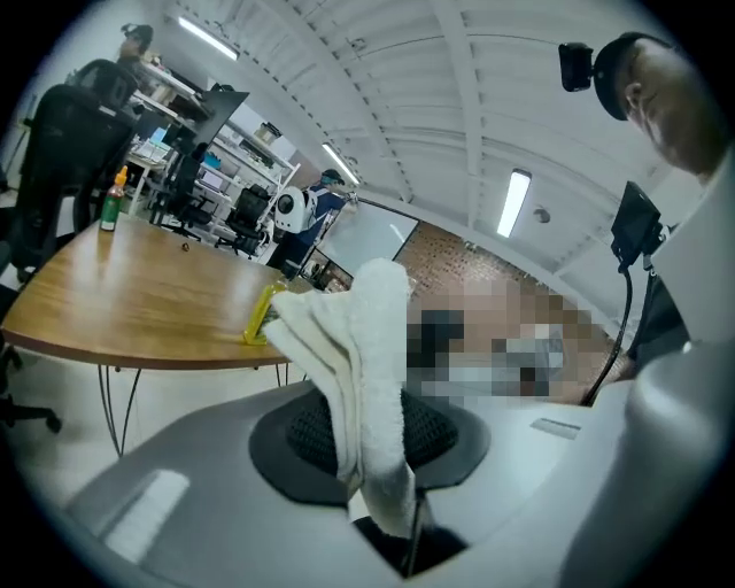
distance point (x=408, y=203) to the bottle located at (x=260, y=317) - 4.15 m
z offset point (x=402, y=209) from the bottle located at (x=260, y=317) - 3.41 m
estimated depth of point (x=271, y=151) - 2.39 m
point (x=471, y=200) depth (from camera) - 2.27 m
